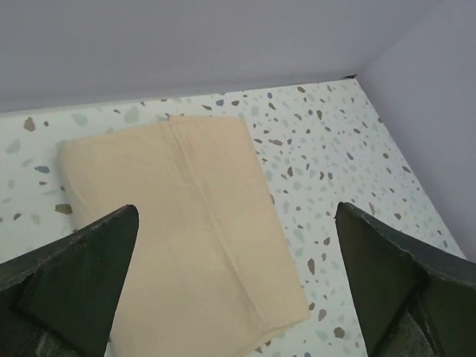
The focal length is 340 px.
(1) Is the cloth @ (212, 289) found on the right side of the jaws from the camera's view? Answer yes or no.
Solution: no
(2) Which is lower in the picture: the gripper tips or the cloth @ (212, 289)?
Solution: the cloth @ (212, 289)
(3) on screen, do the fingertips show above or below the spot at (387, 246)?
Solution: above
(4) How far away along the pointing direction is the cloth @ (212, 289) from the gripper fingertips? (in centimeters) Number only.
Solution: 7.6
